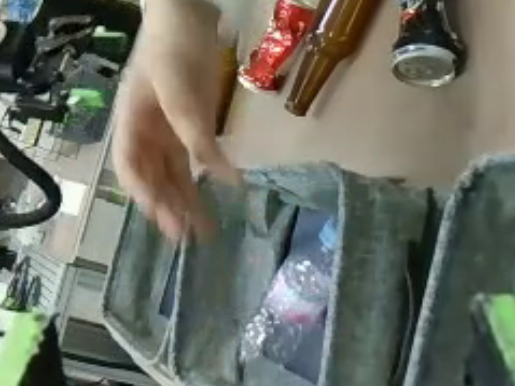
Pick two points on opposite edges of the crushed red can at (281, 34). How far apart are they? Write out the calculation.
Actual size ≈ 12.1 cm
Edges: (255, 89), (299, 0)
Size in pixels = √((299 - 255)² + (89 - 0)²) = 99 px
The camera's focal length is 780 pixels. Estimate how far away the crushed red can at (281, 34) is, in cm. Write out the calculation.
Distance = focal length · actual size / size in pixels = 780 · 12.1 / 99 = 95.3 cm
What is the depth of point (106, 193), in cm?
250.1
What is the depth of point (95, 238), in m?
2.49
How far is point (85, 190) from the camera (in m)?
2.41
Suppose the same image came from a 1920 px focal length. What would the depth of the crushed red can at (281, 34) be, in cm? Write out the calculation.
Distance = focal length · actual size / size in pixels = 1920 · 12.1 / 99 = 234.7 cm
